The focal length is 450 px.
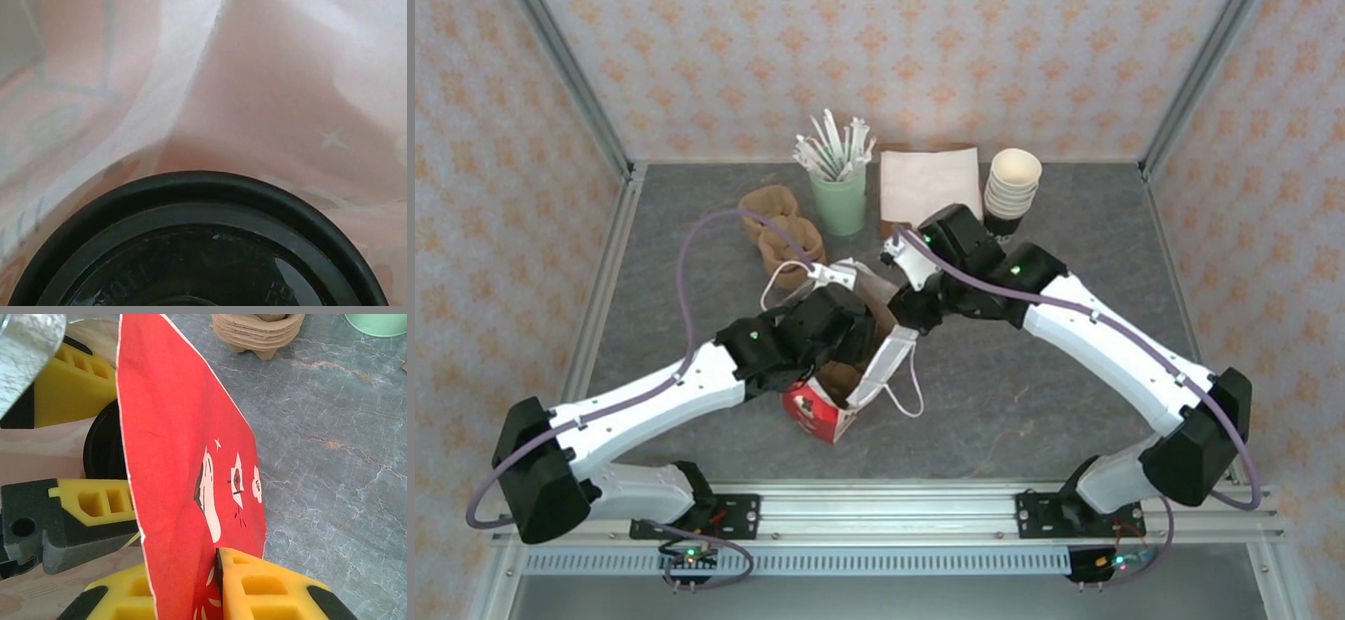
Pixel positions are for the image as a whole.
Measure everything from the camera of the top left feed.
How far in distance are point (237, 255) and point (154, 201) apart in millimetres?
23

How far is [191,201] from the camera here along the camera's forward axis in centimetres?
10.1

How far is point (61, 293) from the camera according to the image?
0.272 feet

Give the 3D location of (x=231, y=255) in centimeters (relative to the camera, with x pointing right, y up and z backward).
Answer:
(0.5, -2.0, -8.8)

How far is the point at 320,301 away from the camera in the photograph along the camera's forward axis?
8.6cm

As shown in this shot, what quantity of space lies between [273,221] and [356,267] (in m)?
0.02

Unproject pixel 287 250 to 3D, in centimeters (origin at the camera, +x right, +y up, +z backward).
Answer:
(1.6, -1.9, -8.8)

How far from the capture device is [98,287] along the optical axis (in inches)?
3.34

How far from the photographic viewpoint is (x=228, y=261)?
0.09m

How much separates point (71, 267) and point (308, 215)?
5.1 centimetres

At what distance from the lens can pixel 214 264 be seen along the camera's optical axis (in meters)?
0.09

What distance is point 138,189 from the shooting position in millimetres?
100

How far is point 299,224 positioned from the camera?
9.9 centimetres

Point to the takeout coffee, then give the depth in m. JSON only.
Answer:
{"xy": [195, 303], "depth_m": 0.085}
